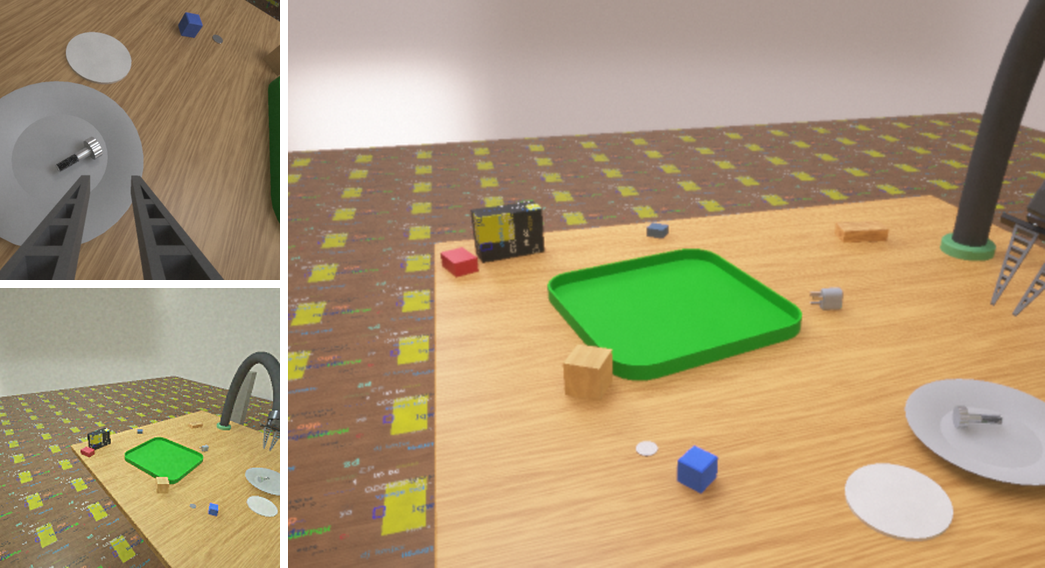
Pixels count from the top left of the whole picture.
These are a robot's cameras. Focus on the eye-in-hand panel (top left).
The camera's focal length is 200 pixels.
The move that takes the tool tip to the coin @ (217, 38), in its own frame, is 20.5 cm to the right, 12.0 cm up and 33.0 cm forward.
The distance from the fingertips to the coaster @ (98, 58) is 23.7 cm.
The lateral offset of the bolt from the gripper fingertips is 2.3 cm to the left.
